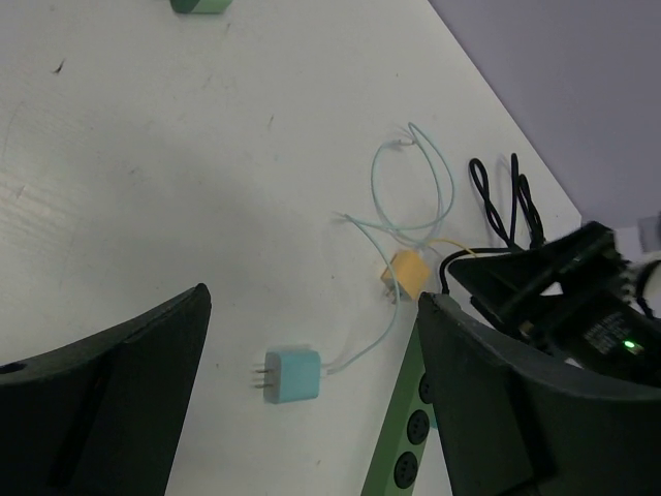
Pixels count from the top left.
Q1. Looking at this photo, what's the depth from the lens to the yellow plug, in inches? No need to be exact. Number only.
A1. 18

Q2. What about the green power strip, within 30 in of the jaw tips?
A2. Yes.

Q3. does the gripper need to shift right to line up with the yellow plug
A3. Yes.

